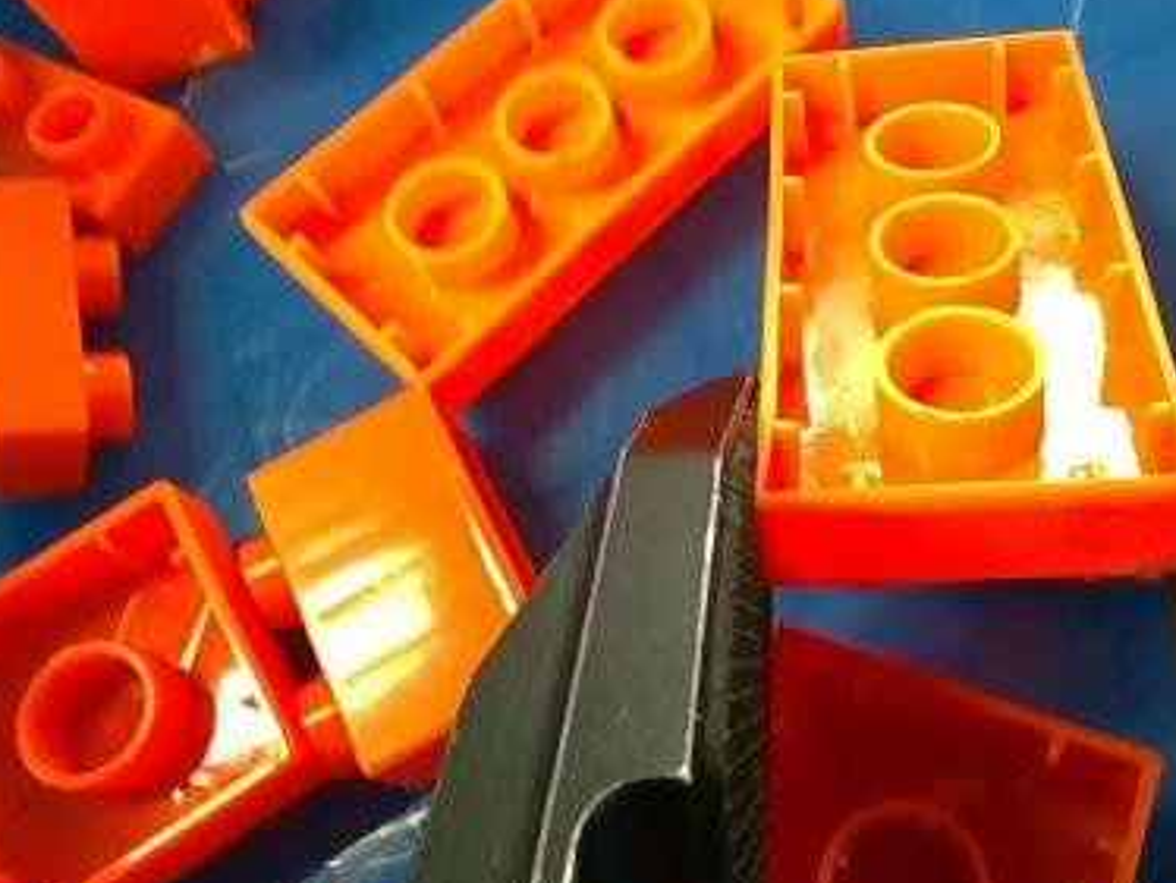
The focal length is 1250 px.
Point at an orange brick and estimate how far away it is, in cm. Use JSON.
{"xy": [976, 155], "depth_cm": 11.1}
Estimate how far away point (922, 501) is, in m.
0.083
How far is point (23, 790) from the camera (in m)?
0.105
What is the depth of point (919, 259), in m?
0.103
